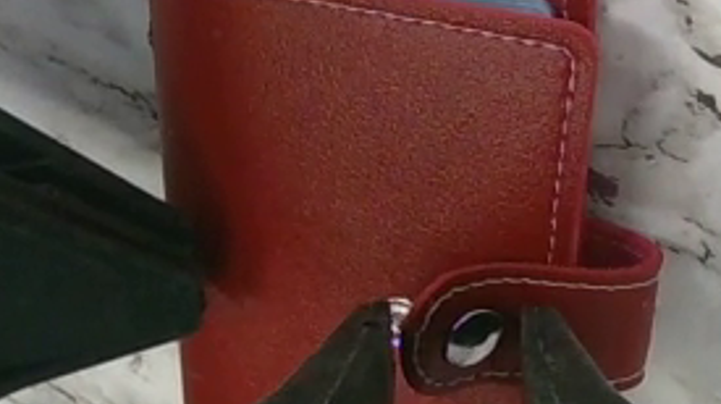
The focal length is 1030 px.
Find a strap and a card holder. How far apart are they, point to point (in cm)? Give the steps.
Strap: pixel (606, 292), depth ≈ 15.0 cm
Card holder: pixel (378, 140), depth ≈ 15.1 cm
Gap across the image ≈ 4.0 cm
Depth gap = 15.1 - 15.0 = 0.1 cm
Total distance = √(gap across the image² + depth gap²) = √(4.0² + 0.1²) = 4.0 cm
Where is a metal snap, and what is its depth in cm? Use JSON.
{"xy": [478, 331], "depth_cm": 15.3}
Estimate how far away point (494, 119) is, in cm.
14.3
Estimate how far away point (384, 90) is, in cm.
14.8
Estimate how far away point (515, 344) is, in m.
0.15
